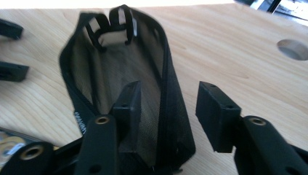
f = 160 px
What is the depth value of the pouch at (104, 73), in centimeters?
21.5 centimeters
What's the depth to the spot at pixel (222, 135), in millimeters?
76 millimeters
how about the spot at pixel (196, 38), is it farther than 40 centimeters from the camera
no
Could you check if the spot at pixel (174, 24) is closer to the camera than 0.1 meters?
no
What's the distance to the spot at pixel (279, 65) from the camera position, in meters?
0.231 meters
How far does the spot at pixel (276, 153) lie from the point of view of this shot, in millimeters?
52 millimeters
